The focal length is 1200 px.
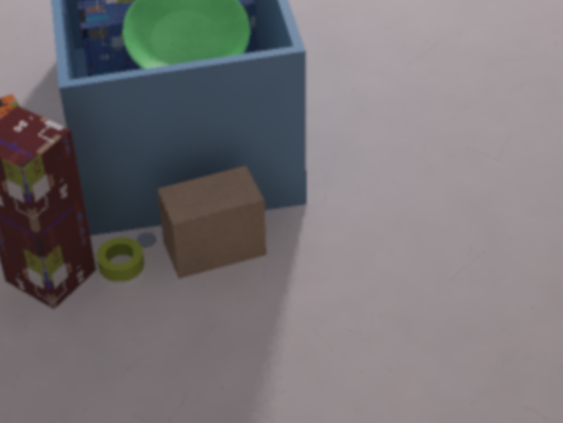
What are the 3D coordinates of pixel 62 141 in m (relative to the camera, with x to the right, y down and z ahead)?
(-0.221, -0.072, 1.204)

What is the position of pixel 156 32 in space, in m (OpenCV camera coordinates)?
(-0.143, -0.207, 1.391)

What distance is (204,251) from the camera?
132.8cm

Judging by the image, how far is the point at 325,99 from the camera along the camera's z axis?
5.137 feet

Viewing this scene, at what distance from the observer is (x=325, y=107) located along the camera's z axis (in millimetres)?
1553

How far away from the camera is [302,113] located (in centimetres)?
133.0

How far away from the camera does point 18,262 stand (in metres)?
1.294

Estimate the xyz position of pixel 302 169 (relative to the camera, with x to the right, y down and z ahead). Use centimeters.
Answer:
(2.3, -4.8, 138.7)

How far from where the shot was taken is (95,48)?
141.7 cm

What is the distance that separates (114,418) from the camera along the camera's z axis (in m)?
1.204

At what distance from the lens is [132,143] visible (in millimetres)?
1312

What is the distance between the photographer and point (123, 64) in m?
1.438
